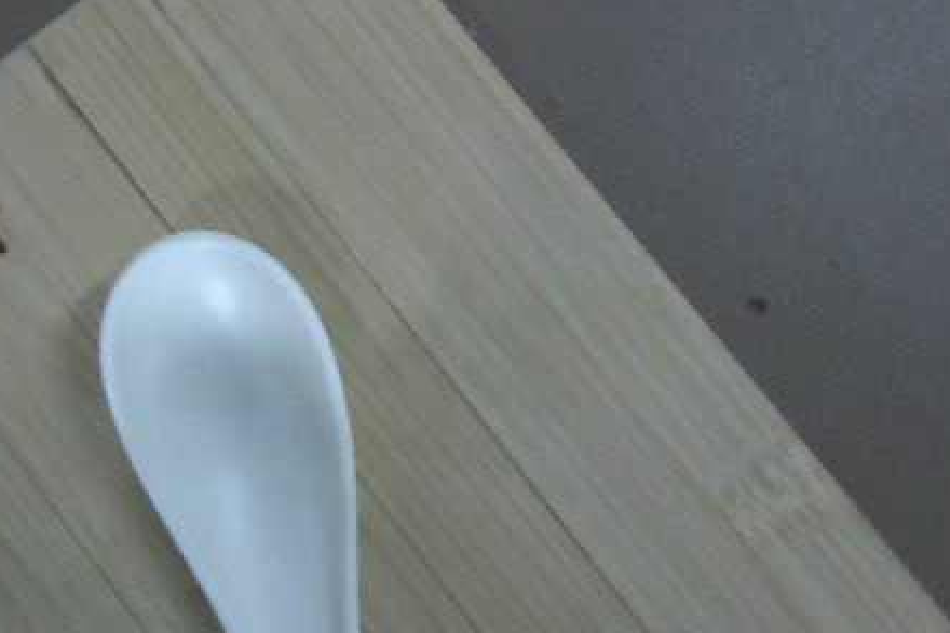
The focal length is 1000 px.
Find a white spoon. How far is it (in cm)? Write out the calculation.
Location: (219, 364)
Edges: (154, 503), (352, 457)
Size in the image = sqrt((352 - 154)^2 + (503 - 457)^2) = 203 px
Real size: about 3.3 cm
Depth = focal length * real size / size in the image = 1000 * 3.3 / 203 = 16.3 cm
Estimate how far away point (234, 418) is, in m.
0.161
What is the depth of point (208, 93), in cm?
17.9
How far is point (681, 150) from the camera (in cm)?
19.3
